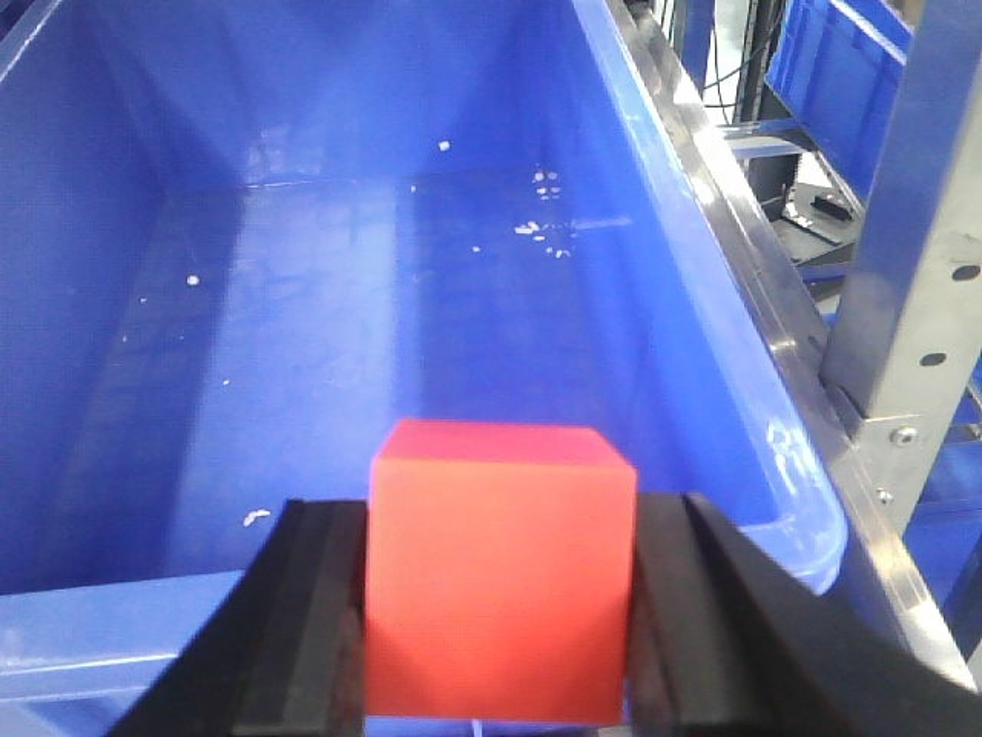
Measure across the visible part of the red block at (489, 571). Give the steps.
True size ≈ 3.3 cm
Edge pixels: (366, 566), (631, 578)
Size in pixels = sqrt((631 - 366)^2 + (578 - 566)^2) = 265 px
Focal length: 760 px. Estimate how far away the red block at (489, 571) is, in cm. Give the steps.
Distance = focal length * true size / size in pixels = 760 * 3.3 / 265 = 9.5 cm
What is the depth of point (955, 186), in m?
0.32
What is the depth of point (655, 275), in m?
0.32
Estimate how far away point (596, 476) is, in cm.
9.3
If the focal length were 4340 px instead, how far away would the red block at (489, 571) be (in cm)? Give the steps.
Distance = focal length * true size / size in pixels = 4340 * 3.3 / 265 = 54.0 cm
